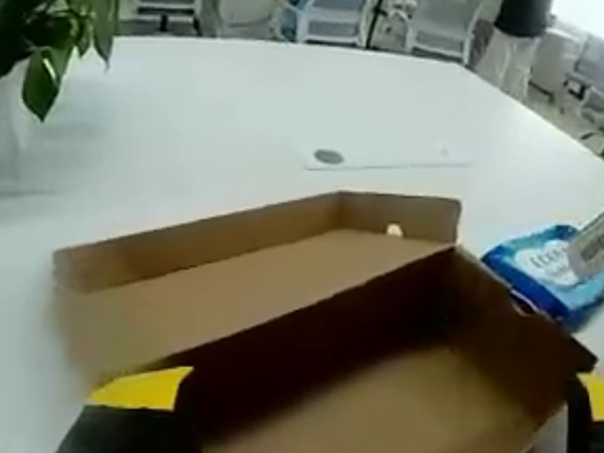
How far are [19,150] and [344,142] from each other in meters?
0.48

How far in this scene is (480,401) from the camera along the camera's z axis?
32.6 centimetres

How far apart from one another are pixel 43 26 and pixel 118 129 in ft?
0.68

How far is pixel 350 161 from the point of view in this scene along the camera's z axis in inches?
24.53

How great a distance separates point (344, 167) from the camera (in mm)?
606

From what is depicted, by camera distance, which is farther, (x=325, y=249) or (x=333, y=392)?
(x=325, y=249)

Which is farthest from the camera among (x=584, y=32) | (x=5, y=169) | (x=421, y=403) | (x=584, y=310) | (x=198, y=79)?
(x=584, y=32)

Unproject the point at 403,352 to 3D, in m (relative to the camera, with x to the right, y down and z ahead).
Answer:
(0.083, 0.109, 0.362)

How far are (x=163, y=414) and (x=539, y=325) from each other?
0.987 ft

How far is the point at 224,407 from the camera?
285mm

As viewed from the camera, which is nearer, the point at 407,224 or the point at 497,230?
the point at 407,224

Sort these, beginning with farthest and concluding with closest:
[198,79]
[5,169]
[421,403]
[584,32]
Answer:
[584,32]
[198,79]
[5,169]
[421,403]

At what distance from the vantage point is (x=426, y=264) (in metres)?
0.34

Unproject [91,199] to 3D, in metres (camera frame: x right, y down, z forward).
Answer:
(-0.239, -0.024, 0.460)

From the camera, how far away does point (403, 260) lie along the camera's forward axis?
32.9 centimetres

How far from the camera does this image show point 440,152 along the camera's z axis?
2.306 ft

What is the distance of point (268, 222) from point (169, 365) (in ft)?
0.71

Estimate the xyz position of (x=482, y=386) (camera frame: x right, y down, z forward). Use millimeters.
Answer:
(147, 140, 338)

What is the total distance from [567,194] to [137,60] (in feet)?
2.81

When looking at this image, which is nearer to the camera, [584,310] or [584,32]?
[584,310]

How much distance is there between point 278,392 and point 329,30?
2.57 metres

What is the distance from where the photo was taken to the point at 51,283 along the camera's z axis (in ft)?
1.17

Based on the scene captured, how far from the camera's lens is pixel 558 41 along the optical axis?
140.14 inches
